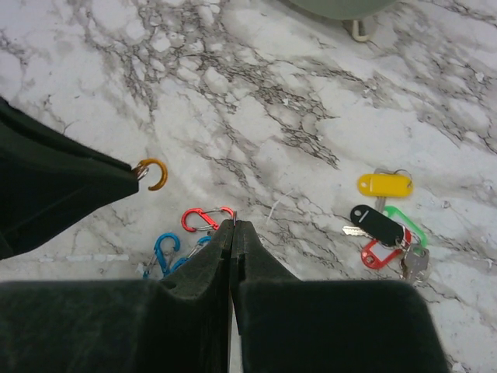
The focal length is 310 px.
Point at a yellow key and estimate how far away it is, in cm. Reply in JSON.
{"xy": [371, 184], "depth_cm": 28.6}
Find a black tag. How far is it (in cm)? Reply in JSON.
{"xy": [380, 227], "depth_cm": 26.8}
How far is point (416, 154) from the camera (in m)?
0.296
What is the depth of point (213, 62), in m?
0.353
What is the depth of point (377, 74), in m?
0.329
